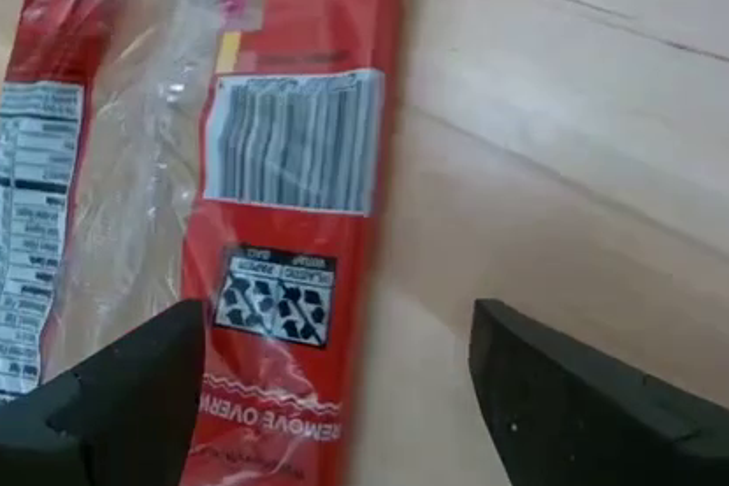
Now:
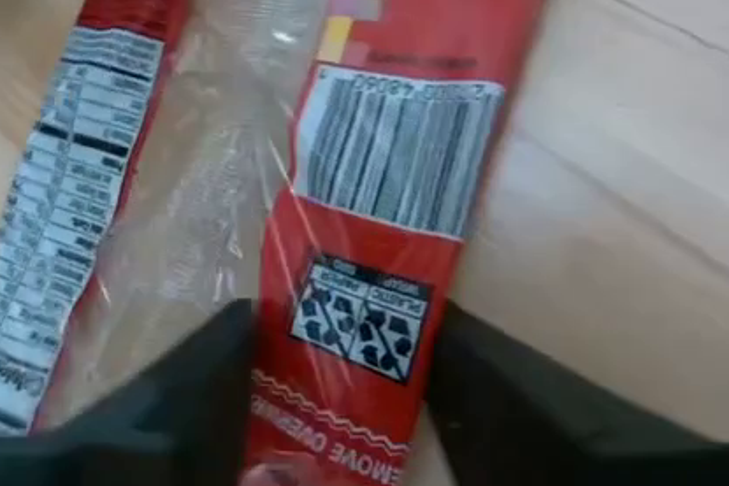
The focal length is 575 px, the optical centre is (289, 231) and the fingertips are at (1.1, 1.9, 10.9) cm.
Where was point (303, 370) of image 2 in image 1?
[228, 354]
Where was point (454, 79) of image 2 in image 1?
[332, 71]
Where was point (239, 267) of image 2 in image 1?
[169, 273]
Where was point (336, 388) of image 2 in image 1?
[261, 364]
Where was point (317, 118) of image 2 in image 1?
[220, 125]
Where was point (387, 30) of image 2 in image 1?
[270, 36]
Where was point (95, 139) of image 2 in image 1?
[37, 182]
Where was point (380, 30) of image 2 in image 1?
[264, 37]
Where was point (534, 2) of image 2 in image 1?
out of view
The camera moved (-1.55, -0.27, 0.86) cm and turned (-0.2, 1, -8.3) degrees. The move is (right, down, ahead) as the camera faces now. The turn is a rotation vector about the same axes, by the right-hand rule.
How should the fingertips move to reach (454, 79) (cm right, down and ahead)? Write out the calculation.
Match in image 1: (332, 71)
Lens distortion: small
Corrected for the turn = (332, 71) rotated by (0.2, -1, 8.3) degrees = (345, 76)
Shift in x = 345 - 454 = -109 px
Pixels from centre = 345 - 289 = 56 px
Depth = (focal length * move right - pixels from centre * move ahead) / shift = (575 * (-1.55) - 56 * 0.86) / (-109) = (-891.25 - 48.16) / (-109) = -939.41 / (-109) = 8.6 cm
Right of the camera = (x - centre x) * depth / focal length = (454 - 289) * 8.6 / 575 = 2.5 cm
Down from the camera = (y - centre y) * depth / focal length = (79 - 231) * 8.6 / 575 = -2.3 cm
Offset = (right, down, depth) - fingertips = (2.5, -2.3, 8.6) - (1.1, 1.9, 10.9) = (1.4, -4.2, -2.3) cm
Between the fingers? no
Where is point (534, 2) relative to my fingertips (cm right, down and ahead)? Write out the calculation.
Match in image 1: out of view, so can't triangulate
Estimated depth ≈ 9.5 cm
Right of the camera = (x - centre x) * depth / focal length = (534 - 289) * 9.5 / 575 = 4.0 cm
Down from the camera = (y - centre y) * depth / focal length = (2 - 231) * 9.5 / 575 = -3.8 cm
Offset = (right, down, depth) - fingertips = (4.0, -3.8, 9.5) - (1.1, 1.9, 10.9) = (2.9, -5.7, -1.4) cm
Between the fingers? no
